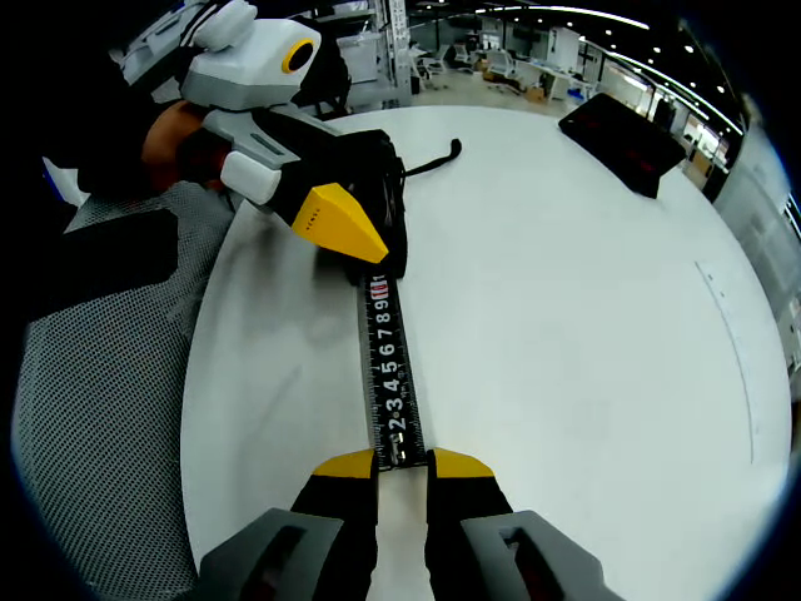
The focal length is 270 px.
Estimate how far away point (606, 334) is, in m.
0.149
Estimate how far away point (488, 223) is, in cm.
20.4
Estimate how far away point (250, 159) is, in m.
0.102
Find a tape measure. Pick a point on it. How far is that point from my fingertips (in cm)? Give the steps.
Where the fingertips would meet: pixel (411, 439), depth ≈ 12.5 cm
Tape measure: pixel (393, 416), depth ≈ 11.4 cm
Forward = object depth - fingertip depth = 11.4 - 12.5 = -1.1 cm
Right of the fingertips ≈ -0.9 cm
Down from the fingertips ≈ -1.8 cm
Straight-line distance = √(forward² + right² + down²) = √((-1.1)² + (-0.9)² + (-1.8)²) = 2.3 cm
